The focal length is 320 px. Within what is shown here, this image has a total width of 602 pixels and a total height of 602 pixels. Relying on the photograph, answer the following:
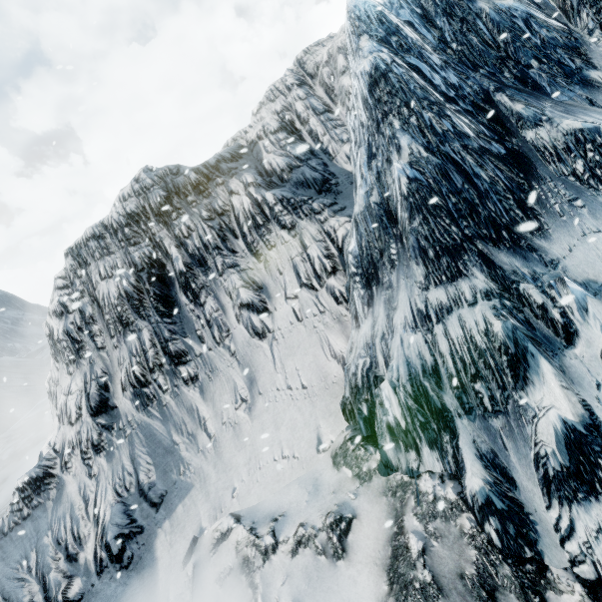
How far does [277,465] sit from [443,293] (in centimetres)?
328

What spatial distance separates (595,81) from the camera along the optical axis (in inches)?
163

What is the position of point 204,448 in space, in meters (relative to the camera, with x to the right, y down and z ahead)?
(-1.62, 2.45, 5.33)

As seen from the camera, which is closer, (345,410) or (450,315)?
(450,315)

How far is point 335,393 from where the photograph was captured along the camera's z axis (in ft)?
16.1

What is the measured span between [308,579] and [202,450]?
2.77 m

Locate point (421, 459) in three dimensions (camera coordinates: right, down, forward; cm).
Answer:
(115, 151, 308)

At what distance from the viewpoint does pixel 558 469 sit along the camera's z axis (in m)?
2.47

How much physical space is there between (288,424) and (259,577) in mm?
1849

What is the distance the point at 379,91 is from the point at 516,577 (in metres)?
5.78

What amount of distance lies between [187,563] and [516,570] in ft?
12.6

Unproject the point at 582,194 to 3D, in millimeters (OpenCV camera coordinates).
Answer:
(3030, -1155, 3467)

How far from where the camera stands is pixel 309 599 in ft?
10.0

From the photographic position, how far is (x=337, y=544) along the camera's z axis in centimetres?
323

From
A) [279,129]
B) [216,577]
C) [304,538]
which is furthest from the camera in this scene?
[279,129]

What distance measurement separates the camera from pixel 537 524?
2445 millimetres

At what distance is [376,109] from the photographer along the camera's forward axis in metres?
4.96

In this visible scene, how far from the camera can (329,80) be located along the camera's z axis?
333 inches

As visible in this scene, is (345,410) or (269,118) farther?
(269,118)

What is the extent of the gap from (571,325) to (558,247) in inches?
38.1

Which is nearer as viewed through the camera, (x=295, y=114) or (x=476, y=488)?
(x=476, y=488)

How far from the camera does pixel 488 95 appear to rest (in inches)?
180

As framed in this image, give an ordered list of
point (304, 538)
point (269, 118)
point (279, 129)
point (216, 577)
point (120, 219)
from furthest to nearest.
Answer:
point (269, 118), point (279, 129), point (120, 219), point (216, 577), point (304, 538)
